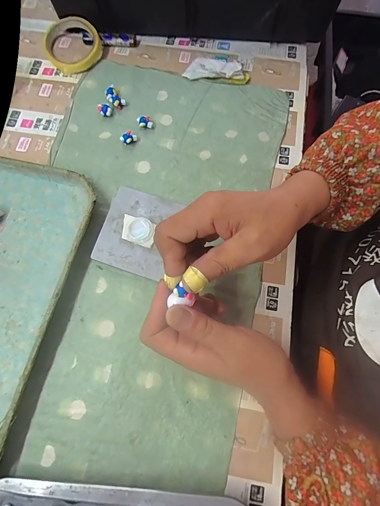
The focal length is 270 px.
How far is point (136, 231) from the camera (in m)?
0.309
